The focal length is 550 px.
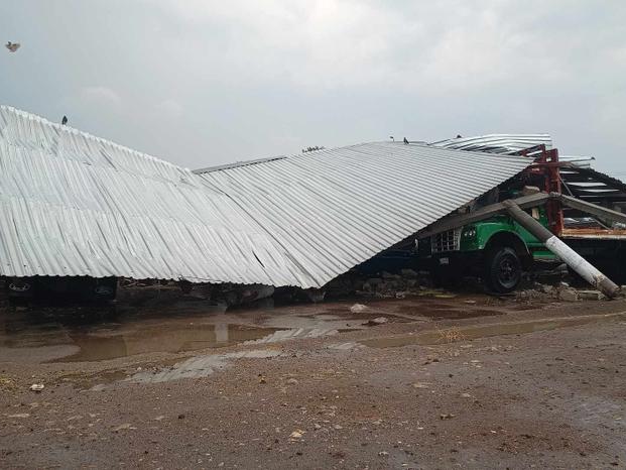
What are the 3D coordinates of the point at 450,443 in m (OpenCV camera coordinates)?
(0.89, 1.35, 3.61)

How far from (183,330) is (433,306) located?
5.26m

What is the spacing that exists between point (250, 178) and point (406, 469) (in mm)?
12805

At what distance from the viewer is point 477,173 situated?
15.2 m

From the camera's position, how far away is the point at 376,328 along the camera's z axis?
822 cm

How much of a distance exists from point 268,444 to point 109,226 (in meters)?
6.81

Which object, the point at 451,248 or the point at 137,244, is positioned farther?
the point at 451,248

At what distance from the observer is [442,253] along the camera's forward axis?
1391cm

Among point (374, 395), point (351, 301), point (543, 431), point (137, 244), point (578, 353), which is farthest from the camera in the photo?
point (351, 301)

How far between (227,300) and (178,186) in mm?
3628

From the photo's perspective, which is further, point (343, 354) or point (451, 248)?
point (451, 248)

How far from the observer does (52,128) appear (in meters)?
11.9

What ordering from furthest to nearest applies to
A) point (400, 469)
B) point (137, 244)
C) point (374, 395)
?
point (137, 244)
point (374, 395)
point (400, 469)

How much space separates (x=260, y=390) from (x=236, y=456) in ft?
4.53

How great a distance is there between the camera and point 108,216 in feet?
31.5

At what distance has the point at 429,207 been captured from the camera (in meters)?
13.4

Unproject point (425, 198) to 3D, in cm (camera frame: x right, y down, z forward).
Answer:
(285, -93, 1407)

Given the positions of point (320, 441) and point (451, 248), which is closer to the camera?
point (320, 441)

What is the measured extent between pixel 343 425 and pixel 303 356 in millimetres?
2320

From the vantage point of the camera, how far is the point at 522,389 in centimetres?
480

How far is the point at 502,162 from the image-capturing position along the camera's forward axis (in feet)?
51.6

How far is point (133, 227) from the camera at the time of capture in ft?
31.9

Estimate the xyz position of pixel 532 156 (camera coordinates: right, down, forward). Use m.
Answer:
(6.48, -2.31, 16.56)
